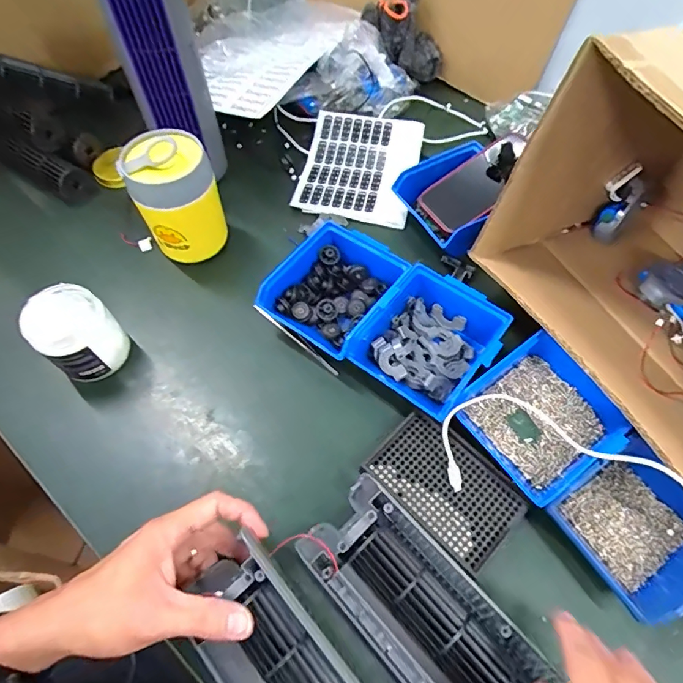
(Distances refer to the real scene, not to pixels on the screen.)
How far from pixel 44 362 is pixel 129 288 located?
174 millimetres

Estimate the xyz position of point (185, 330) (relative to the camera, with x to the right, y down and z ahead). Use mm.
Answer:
(-204, -15, 594)

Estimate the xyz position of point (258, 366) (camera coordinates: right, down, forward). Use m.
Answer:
(-0.099, 0.030, 0.541)

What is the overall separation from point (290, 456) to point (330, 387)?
86 millimetres

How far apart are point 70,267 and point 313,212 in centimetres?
33.8

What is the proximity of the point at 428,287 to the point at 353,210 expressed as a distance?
18.8 cm

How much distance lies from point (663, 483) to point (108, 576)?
48.5 centimetres

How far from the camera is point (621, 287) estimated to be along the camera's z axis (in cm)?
52.1

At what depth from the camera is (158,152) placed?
1.604 ft

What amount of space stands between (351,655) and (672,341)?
43.8 centimetres

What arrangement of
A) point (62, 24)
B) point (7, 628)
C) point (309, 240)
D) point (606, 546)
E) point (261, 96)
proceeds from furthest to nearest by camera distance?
point (62, 24) > point (261, 96) > point (309, 240) > point (606, 546) > point (7, 628)

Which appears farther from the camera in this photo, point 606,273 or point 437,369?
point 606,273

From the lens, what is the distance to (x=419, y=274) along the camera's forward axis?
1.627 feet

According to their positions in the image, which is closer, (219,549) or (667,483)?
(219,549)

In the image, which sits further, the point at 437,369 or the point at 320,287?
the point at 320,287

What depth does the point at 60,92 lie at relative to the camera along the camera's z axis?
2.278ft

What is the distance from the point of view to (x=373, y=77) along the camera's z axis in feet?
2.26

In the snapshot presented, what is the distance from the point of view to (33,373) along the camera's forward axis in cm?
64.6

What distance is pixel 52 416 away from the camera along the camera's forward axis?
670mm

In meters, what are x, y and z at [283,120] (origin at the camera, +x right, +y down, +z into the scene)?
(-0.091, -0.343, 0.704)

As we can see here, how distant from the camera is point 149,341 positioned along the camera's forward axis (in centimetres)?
60.3

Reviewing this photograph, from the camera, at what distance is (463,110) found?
2.437ft

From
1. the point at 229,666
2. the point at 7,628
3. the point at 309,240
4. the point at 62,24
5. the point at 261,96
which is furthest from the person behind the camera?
the point at 62,24
